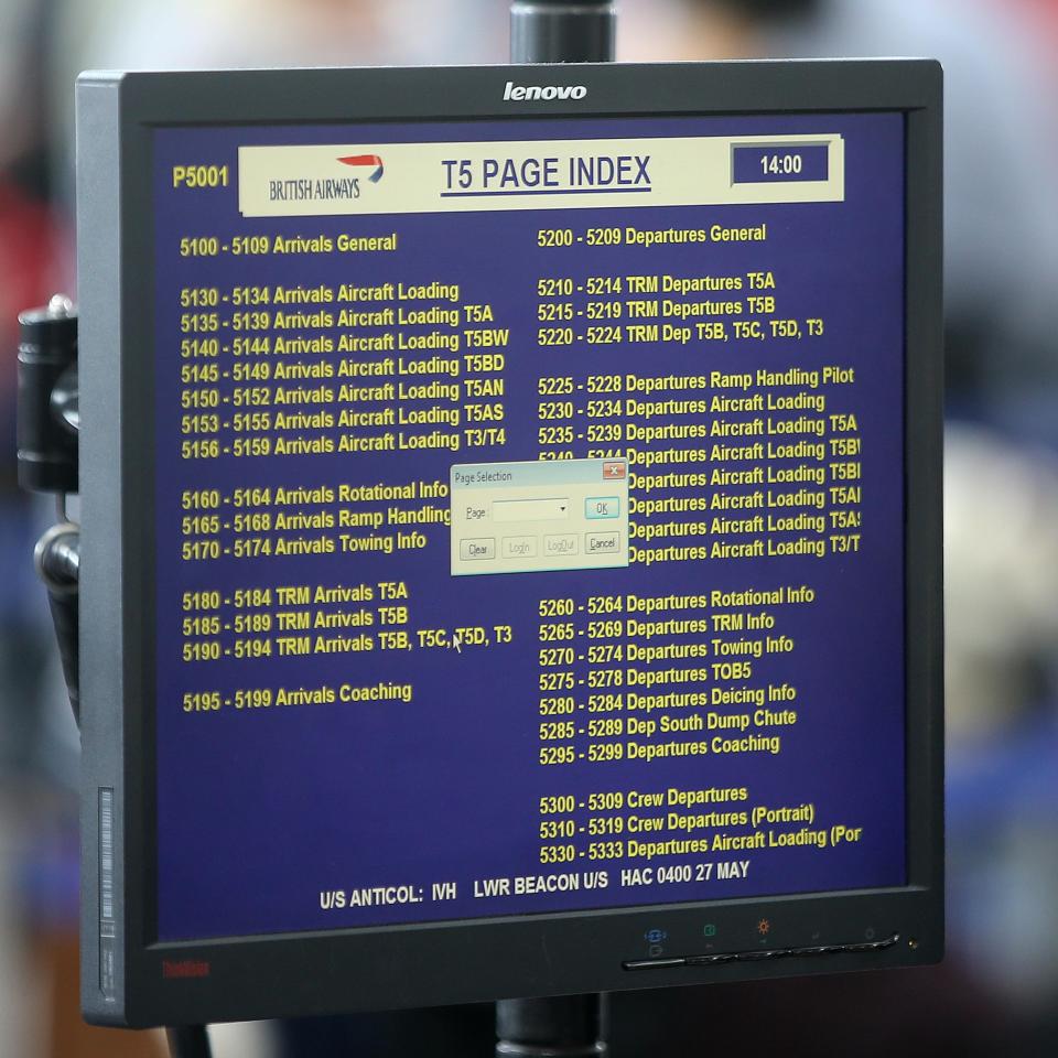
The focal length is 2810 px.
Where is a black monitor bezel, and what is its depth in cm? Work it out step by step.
Position in the image: (131, 557)
Edge pixels: (429, 1000), (535, 67)
Size in the image = sqrt((535 - 429)**2 + (1000 - 67)**2) = 939 px
Real size ~ 34.7 cm
Depth = focal length * real size / size in the image = 2810 * 34.7 / 939 = 103.8 cm
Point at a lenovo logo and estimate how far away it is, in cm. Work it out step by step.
Position in the image: (543, 92)
Edge pixels: (504, 92), (586, 92)
Size in the image = 586 - 504 = 82 px
Real size ~ 3.0 cm
Depth = focal length * real size / size in the image = 2810 * 3.0 / 82 = 102.8 cm
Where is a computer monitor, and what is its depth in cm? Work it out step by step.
Position in the image: (507, 530)
Edge pixels: (395, 1006), (619, 67)
Size in the image = sqrt((619 - 395)**2 + (1006 - 67)**2) = 965 px
Real size ~ 35.6 cm
Depth = focal length * real size / size in the image = 2810 * 35.6 / 965 = 103.7 cm
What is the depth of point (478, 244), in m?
1.03
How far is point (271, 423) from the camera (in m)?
1.01
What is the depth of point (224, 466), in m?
1.01
